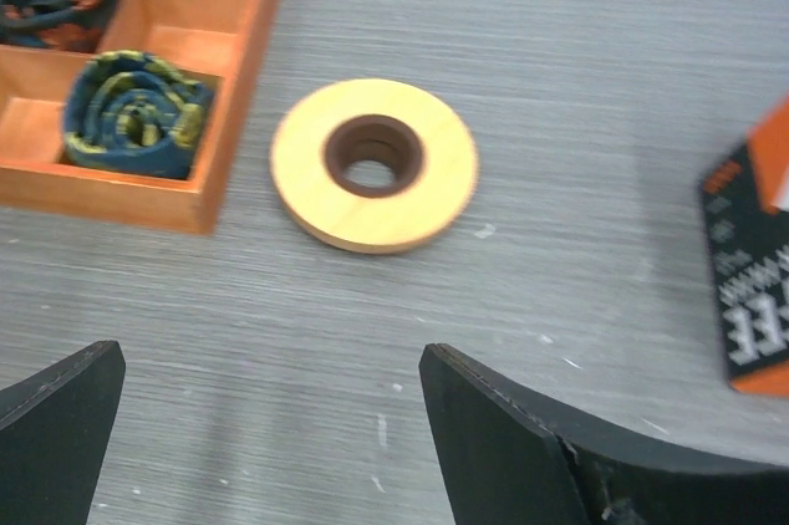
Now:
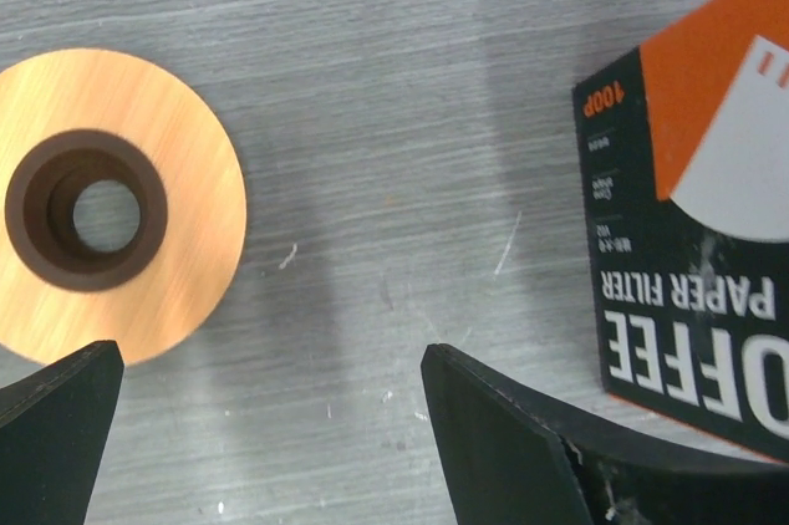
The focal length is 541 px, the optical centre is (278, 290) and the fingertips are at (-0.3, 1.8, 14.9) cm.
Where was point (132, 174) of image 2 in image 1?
[404, 147]
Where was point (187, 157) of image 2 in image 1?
[442, 143]
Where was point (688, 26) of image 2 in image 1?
[778, 111]
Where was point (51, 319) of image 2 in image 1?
[333, 204]
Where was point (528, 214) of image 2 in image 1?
[664, 249]
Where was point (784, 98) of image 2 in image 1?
out of view
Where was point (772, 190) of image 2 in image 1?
out of view
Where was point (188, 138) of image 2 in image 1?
[446, 135]
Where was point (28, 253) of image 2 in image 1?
[330, 167]
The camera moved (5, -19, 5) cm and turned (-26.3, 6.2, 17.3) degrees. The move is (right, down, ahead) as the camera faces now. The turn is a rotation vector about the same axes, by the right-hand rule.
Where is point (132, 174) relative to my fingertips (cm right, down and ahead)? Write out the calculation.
Same point in image 1: (404, 147)
Lens distortion: small
With the camera's turn undone = (404, 147) rotated by (26.3, -6.2, -17.3) degrees = (265, -207)
Disparity in y = -207 - 174 = -381 px
Pixels from centre = -207 - 290 = -497 px
Depth = (focal length * move down - pixels from centre * move ahead) / disparity = (541 * (-19) - (-497) * 5) / (-381) = (-10279 - (-2485)) / (-381) = -7794 / (-381) = 20.5 cm
Right of the camera = (x - centre x) * depth / focal length = (132 - 278) * 20.5 / 541 = -5.5 cm
Down from the camera = (y - centre y) * depth / focal length = (174 - 290) * 20.5 / 541 = -4.4 cm
Offset = (right, down, depth) - fingertips = (-5.5, -4.4, 20.5) - (-0.3, 1.8, 14.9) = (-5.2, -6.2, 5.6) cm
Would closing now pinch that exact spot? no
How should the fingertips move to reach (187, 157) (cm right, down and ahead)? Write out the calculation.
Same point in image 1: (442, 143)
Lens distortion: small
With the camera's turn undone = (442, 143) rotated by (26.3, -6.2, -17.3) degrees = (310, -227)
Disparity in y = -227 - 157 = -384 px
Pixels from centre = -227 - 290 = -517 px
Depth = (focal length * move down - pixels from centre * move ahead) / disparity = (541 * (-19) - (-517) * 5) / (-384) = (-10279 - (-2585)) / (-384) = -7694 / (-384) = 20.0 cm
Right of the camera = (x - centre x) * depth / focal length = (187 - 278) * 20.0 / 541 = -3.4 cm
Down from the camera = (y - centre y) * depth / focal length = (157 - 290) * 20.0 / 541 = -4.9 cm
Offset = (right, down, depth) - fingertips = (-3.4, -4.9, 20.0) - (-0.3, 1.8, 14.9) = (-3.1, -6.7, 5.1) cm
Would closing now pinch that exact spot? no
